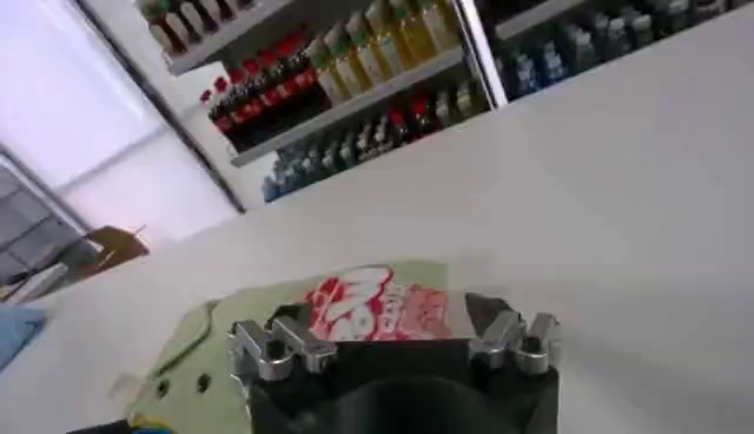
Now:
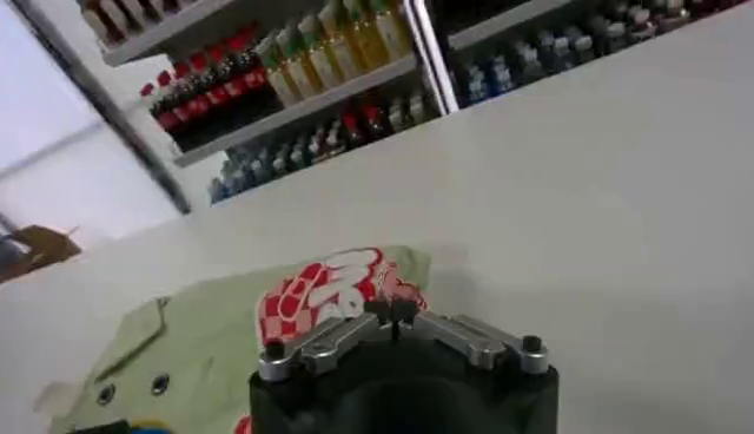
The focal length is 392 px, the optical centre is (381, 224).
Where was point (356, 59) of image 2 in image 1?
[402, 55]
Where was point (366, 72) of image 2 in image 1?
[413, 67]
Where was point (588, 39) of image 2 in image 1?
[647, 18]
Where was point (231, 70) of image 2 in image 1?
[282, 72]
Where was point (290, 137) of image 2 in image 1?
[338, 134]
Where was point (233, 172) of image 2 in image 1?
[285, 171]
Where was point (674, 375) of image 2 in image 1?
out of view
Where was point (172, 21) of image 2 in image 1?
[227, 31]
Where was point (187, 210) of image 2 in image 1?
[243, 210]
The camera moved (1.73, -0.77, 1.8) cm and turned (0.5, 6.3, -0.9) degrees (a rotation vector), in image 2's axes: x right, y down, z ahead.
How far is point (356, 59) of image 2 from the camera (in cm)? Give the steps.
Same point in image 1: (402, 55)
Lens distortion: small
Without the rotation = (402, 55) rotated by (-0.5, -6.3, 0.9) degrees = (361, 59)
Parallax in x = 361 − 356 = 5 px, too small to triangulate
Estimated depth ≈ 112.8 cm
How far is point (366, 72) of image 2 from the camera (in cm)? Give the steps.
Same point in image 1: (413, 67)
Lens distortion: small
Without the rotation = (413, 67) rotated by (-0.5, -6.3, 0.9) degrees = (372, 72)
Parallax in x = 372 − 366 = 6 px, too small to triangulate
Estimated depth ≈ 115.1 cm
